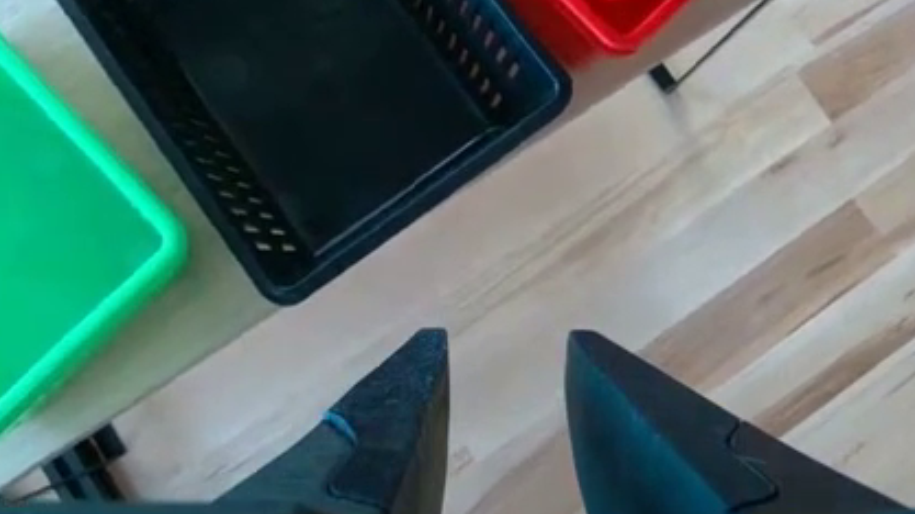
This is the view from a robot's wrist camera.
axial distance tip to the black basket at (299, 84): 18.5cm
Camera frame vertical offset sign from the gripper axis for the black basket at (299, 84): up
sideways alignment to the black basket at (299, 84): 7.2cm left
